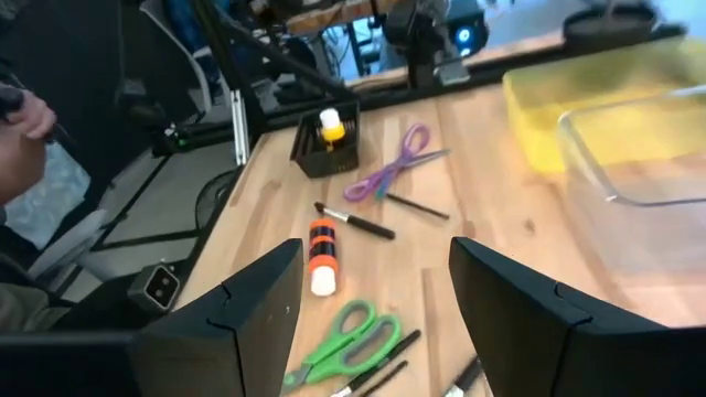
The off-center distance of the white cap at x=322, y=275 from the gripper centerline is 43mm left.
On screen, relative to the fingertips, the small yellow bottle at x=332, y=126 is higher.
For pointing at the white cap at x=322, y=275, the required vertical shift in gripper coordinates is down.
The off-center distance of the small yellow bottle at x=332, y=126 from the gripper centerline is 40mm left.
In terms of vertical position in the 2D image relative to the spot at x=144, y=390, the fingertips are further up.
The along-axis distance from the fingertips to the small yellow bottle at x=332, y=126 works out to 445mm.
